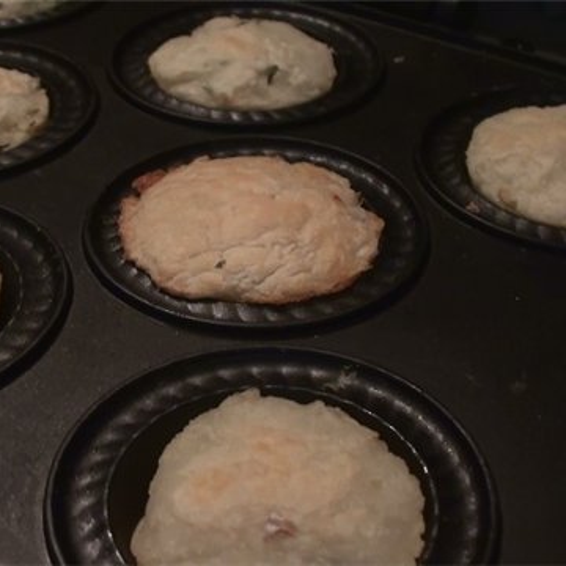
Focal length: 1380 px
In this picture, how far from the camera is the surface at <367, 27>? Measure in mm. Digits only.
499
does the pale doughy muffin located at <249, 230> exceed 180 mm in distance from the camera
Yep.
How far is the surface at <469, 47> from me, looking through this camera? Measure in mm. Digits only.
482
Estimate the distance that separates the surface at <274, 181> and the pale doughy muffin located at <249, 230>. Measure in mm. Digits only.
22
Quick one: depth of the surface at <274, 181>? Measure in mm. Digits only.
414
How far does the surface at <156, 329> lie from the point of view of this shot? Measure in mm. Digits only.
381
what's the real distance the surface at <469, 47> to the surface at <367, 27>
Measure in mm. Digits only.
39
